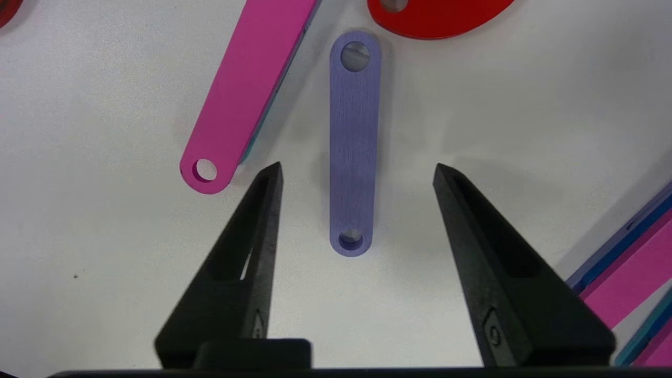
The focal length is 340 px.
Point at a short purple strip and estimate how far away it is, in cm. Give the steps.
Position in the image: (354, 142)
Opposite edges: (355, 30), (355, 256)
Span in the image = 256 - 30 = 226 px
Real span ≈ 9.0 cm
Depth = focal length · real span / span in the image = 340 · 9.0 / 226 = 13.5 cm
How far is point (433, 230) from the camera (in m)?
0.15
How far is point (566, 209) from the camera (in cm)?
13.9
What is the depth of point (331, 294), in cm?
15.9
